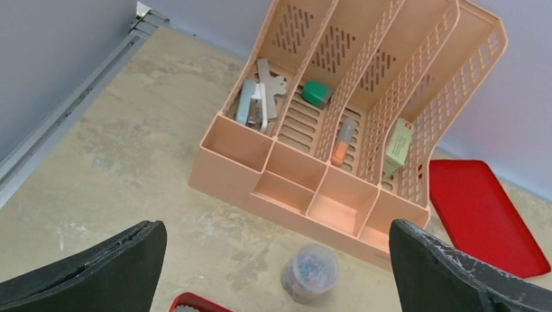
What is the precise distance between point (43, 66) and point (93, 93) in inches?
3.21

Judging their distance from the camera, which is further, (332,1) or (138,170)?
(332,1)

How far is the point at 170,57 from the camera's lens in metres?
0.68

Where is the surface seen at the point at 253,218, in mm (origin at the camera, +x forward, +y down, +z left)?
(539, 87, 31)

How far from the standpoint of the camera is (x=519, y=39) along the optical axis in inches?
23.81

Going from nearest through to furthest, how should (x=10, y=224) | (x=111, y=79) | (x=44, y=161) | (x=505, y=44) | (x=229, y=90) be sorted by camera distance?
(x=10, y=224) < (x=44, y=161) < (x=505, y=44) < (x=111, y=79) < (x=229, y=90)

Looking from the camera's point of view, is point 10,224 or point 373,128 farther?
point 373,128

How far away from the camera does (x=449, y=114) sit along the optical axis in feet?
1.97

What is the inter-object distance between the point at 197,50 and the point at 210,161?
0.30 metres

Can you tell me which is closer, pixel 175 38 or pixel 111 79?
pixel 111 79

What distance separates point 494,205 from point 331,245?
15.64 inches

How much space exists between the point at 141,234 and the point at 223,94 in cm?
55.8

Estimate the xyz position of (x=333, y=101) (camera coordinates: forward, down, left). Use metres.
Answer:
(0.707, -0.099, -0.105)

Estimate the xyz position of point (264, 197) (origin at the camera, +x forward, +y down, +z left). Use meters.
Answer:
(0.547, 0.058, 0.015)

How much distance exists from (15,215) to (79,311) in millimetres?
429

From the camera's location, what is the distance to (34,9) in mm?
467

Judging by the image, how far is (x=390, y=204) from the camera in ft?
1.79

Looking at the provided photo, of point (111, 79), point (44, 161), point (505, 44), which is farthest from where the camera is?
point (111, 79)

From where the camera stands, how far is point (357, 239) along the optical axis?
0.53 meters

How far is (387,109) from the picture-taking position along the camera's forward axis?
2.145ft

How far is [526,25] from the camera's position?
587mm

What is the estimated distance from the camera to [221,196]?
0.54 m

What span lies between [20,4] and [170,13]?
32.4 centimetres
